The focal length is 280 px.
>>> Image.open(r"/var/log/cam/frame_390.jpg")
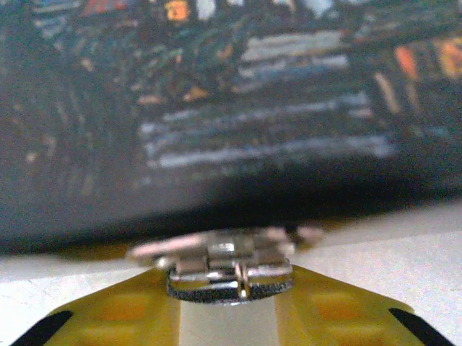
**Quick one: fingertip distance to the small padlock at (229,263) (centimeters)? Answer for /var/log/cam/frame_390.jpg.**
Around 2.8 cm, I'd say.

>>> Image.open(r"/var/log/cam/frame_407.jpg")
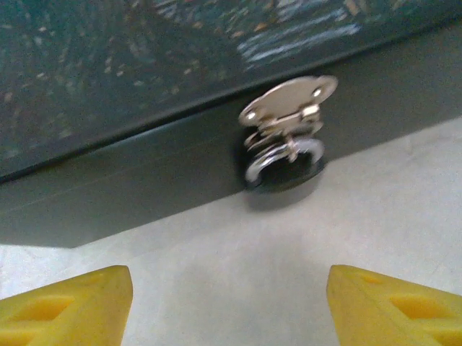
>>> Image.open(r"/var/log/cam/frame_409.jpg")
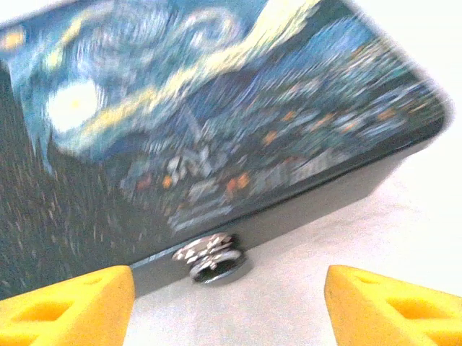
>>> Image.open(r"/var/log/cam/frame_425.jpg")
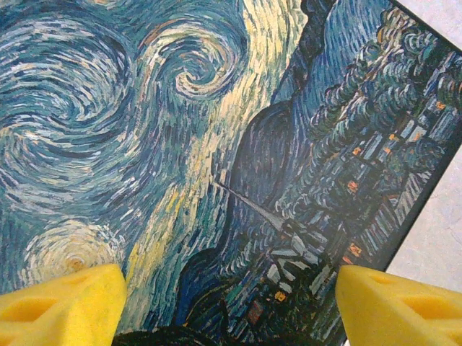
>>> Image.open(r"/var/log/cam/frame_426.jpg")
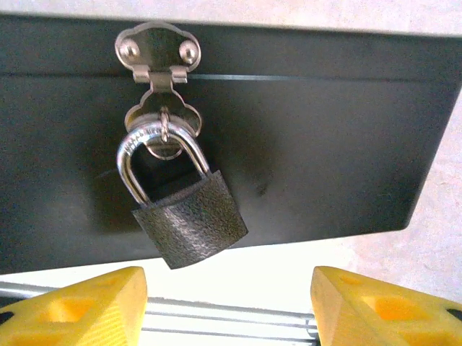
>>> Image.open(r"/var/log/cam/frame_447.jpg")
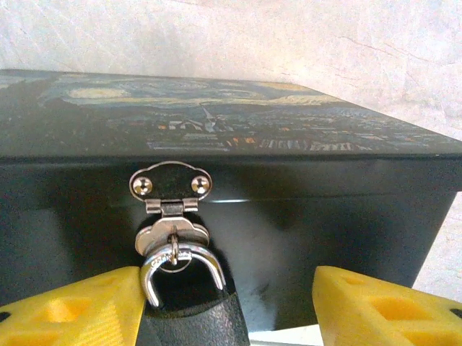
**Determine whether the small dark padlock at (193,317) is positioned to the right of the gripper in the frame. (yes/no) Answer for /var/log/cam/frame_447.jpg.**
No.

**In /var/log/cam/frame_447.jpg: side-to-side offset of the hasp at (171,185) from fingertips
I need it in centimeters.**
1.7 cm to the left, roughly.

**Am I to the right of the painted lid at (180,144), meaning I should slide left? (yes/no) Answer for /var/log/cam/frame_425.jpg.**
Yes.

